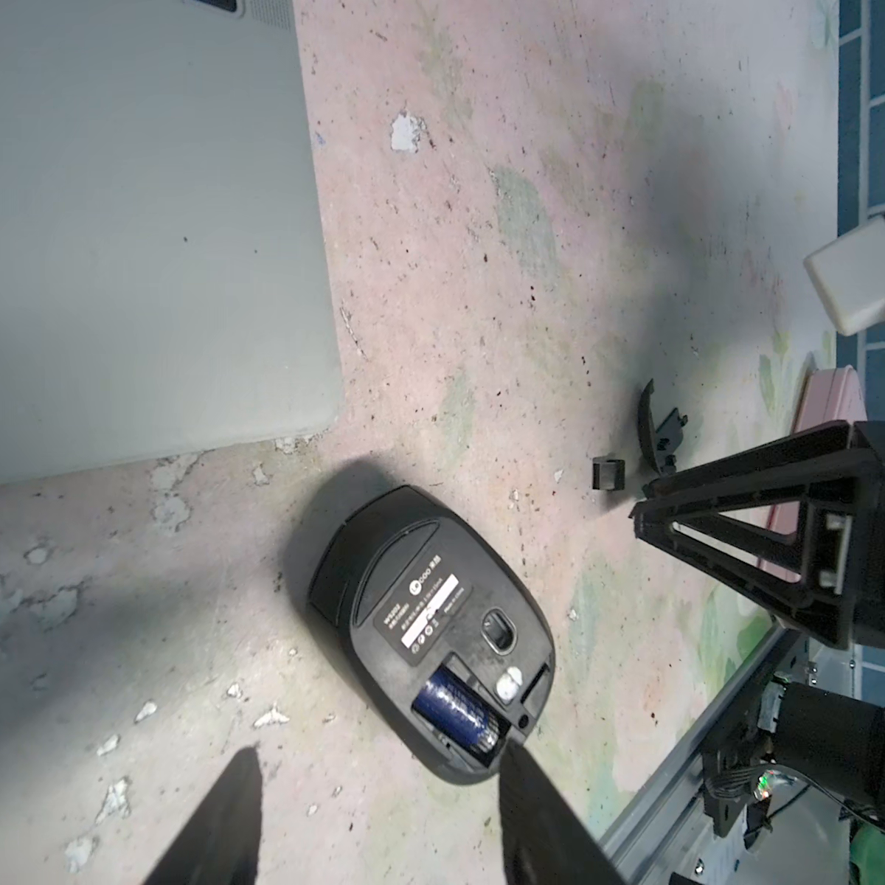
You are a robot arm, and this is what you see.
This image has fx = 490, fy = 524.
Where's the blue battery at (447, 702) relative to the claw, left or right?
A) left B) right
B)
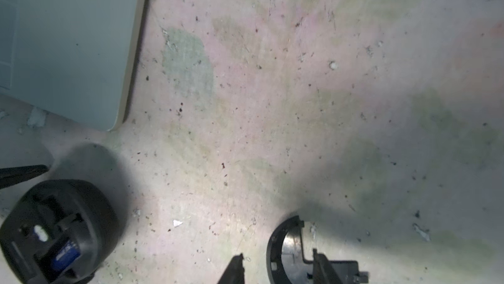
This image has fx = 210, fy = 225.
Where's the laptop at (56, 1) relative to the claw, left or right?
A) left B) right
A)
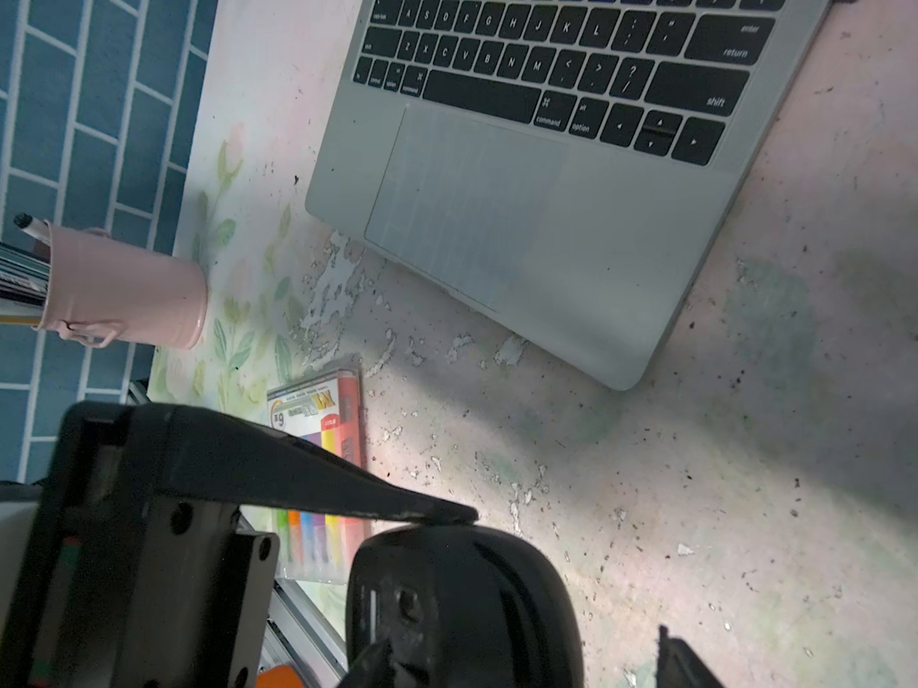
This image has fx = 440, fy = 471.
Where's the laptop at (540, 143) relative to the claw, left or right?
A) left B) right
B)
